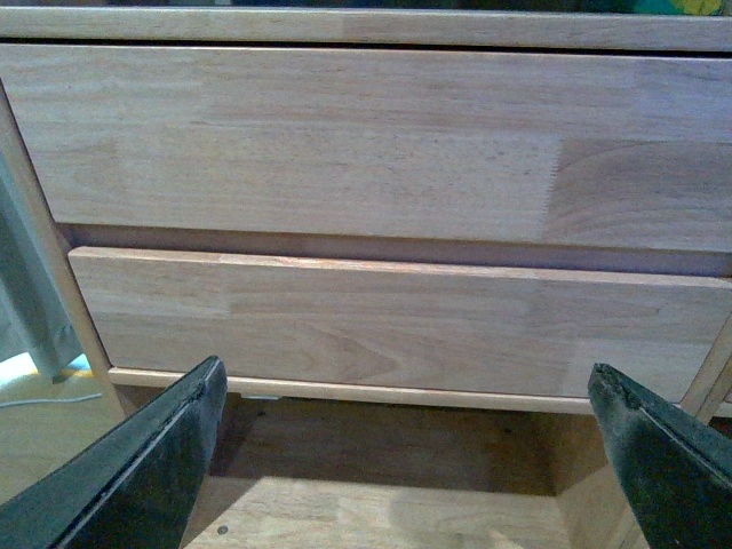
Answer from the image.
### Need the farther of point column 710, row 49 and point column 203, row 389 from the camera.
point column 710, row 49

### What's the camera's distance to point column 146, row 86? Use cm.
approximately 30.1 centimetres

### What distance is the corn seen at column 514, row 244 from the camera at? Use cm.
This photo doesn't show any corn.

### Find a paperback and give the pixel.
I don't see a paperback.

